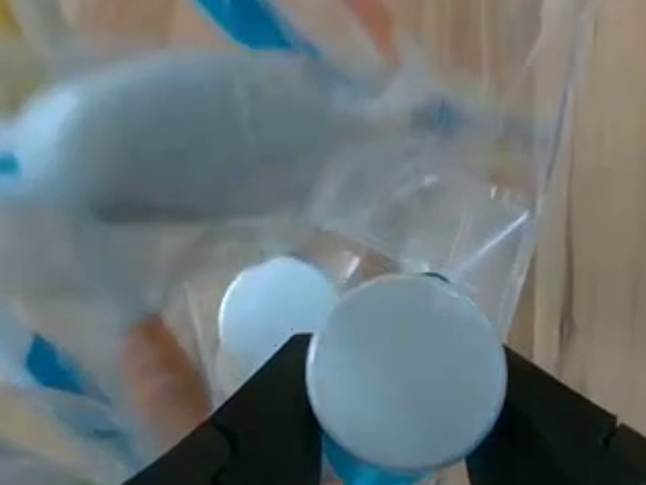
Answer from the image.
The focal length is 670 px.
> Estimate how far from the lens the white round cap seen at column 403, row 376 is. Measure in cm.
It's 7.6 cm away.
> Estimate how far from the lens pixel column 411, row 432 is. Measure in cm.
It's 7.5 cm away.
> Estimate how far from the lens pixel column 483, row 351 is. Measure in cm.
It's 7.8 cm away.
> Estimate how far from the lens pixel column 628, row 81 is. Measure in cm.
It's 23.9 cm away.
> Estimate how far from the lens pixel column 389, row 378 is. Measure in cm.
It's 7.6 cm away.
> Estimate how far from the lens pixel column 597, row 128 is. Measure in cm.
It's 23.4 cm away.
